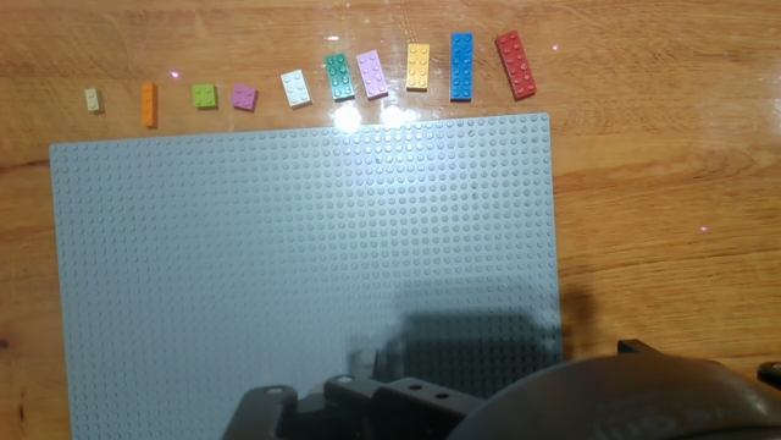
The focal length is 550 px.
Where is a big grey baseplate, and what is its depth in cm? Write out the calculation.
Location: (305, 245)
Edge pixels: (61, 296), (556, 264)
Apparent size = √((556 - 61)² + (296 - 264)²) = 496 px
True size ≈ 38.4 cm
Distance from the camera = focal length × true size / apparent size = 550 × 38.4 / 496 = 42.6 cm
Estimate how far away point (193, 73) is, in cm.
42.6
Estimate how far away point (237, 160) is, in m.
0.43
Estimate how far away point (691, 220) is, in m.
0.43
